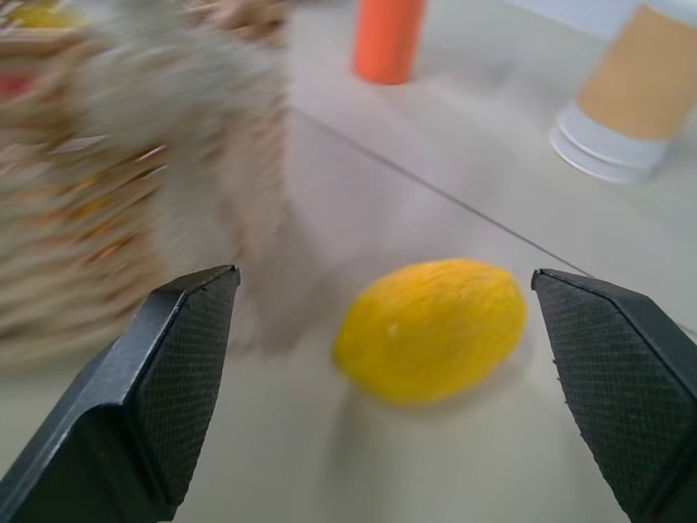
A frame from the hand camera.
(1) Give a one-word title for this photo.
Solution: Gripping
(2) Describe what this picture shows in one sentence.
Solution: A yellow lemon-like object sits on a pale surface between two black gripper fingers, with a blurry woven basket on the left and an orange object and a tan-and-white cup-like object in the background.
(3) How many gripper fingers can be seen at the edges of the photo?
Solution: There are two gripper fingers in view.
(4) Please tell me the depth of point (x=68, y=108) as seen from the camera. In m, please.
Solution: Approximately 0.086 meters
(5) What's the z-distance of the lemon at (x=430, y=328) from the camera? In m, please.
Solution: Approximately 0.142 meters
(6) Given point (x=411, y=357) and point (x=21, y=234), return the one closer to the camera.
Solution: Point (x=21, y=234)
